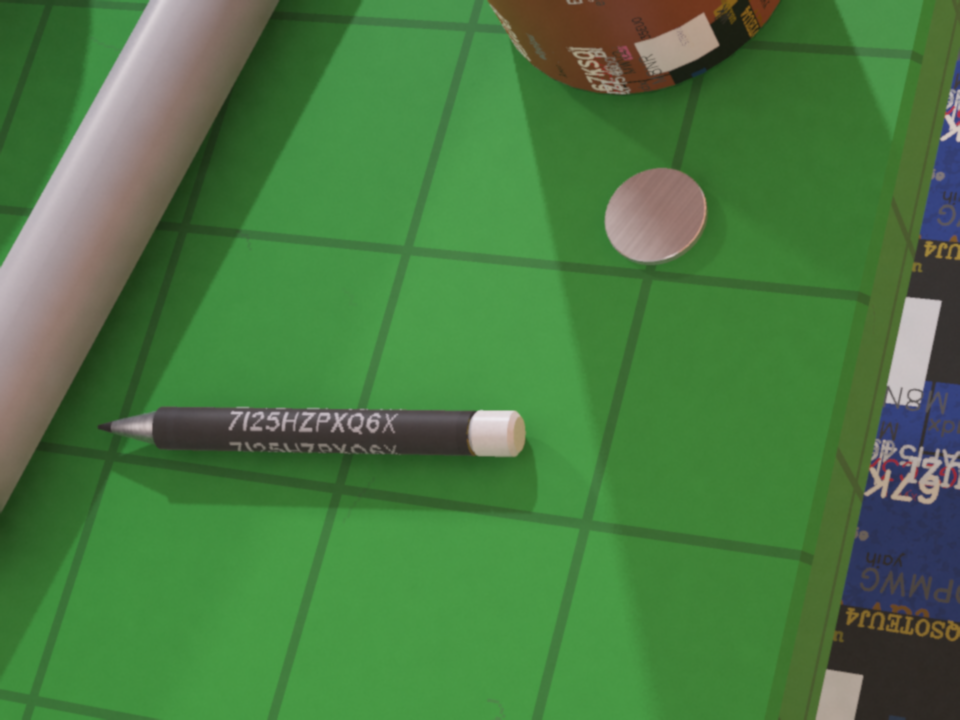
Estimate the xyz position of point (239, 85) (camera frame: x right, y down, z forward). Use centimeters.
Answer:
(-5.3, -6.1, 55.8)

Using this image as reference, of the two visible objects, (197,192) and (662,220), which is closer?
(662,220)

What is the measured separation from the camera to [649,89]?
1.694 ft

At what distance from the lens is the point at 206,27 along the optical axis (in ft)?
1.769

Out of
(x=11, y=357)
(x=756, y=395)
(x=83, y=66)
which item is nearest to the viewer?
(x=756, y=395)

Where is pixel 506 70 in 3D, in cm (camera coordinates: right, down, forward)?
(0.6, -6.2, 53.7)

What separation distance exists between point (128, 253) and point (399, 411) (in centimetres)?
7.3

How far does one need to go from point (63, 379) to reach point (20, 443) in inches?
0.65

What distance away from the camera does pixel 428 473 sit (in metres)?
0.504

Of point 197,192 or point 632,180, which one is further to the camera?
point 197,192

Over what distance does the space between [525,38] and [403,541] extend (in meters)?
0.105

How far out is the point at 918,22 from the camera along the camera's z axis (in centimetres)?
50.9

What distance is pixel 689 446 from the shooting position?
48.7 cm

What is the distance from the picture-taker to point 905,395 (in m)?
1.371

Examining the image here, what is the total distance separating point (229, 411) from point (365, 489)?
33mm

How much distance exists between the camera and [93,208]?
0.528 m

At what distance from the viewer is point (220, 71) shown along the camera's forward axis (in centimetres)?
54.2
